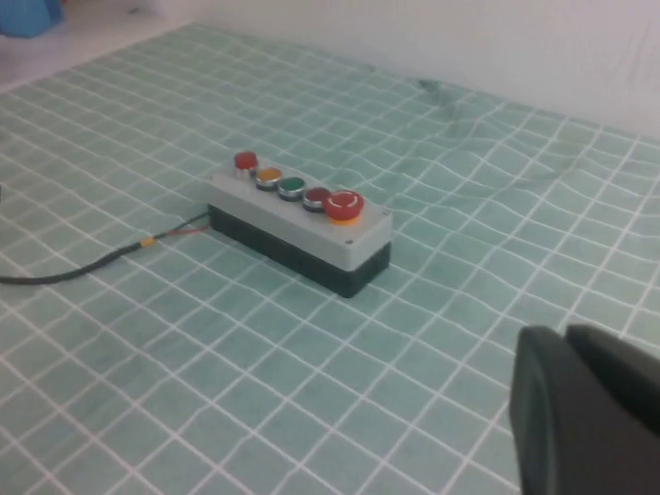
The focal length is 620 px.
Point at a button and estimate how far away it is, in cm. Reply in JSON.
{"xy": [342, 205], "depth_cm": 58.1}
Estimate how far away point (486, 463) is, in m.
0.457
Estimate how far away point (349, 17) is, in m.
1.054
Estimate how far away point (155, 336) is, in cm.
57.3
